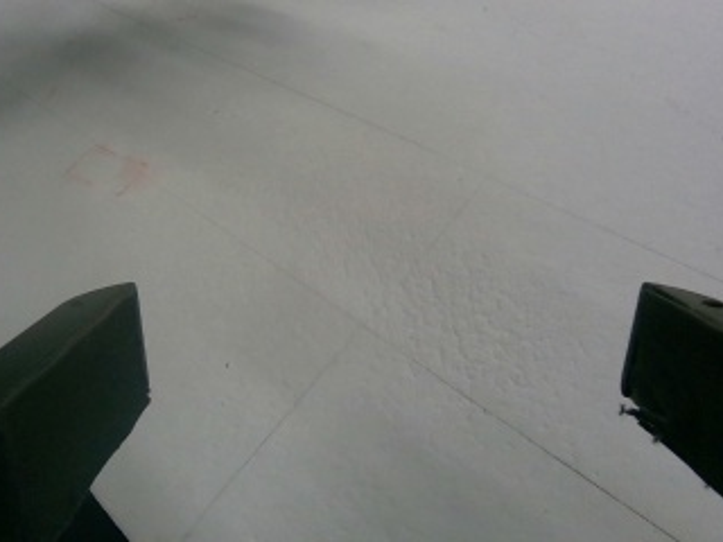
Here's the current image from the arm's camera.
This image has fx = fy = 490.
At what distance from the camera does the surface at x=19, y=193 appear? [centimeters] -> Estimated at 25.6 cm.
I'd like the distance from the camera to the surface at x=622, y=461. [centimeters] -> About 16.1 cm from the camera.
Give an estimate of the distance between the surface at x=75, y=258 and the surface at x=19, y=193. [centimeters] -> I get 6.7 cm.
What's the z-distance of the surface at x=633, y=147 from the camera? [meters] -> About 0.228 m.
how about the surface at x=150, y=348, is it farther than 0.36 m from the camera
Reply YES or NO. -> NO.
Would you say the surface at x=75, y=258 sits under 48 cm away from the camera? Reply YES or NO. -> YES.
